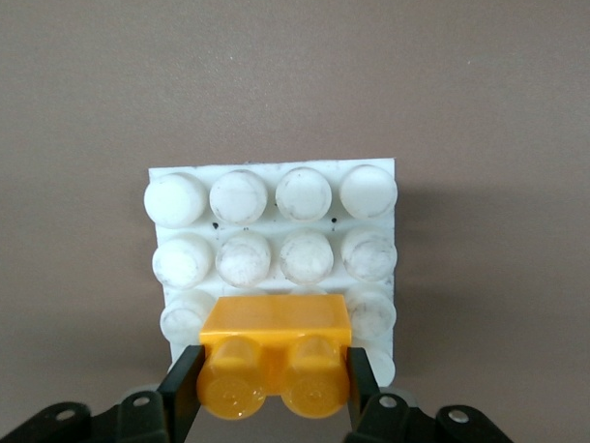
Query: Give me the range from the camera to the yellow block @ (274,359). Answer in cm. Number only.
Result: 14.9
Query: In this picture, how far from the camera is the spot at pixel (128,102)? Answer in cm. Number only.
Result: 18.6
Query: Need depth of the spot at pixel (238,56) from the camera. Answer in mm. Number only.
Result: 182
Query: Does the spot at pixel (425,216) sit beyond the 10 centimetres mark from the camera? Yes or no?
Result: yes
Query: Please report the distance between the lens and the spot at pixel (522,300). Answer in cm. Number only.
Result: 21.9
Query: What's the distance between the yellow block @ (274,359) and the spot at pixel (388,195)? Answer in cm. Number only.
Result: 8.7
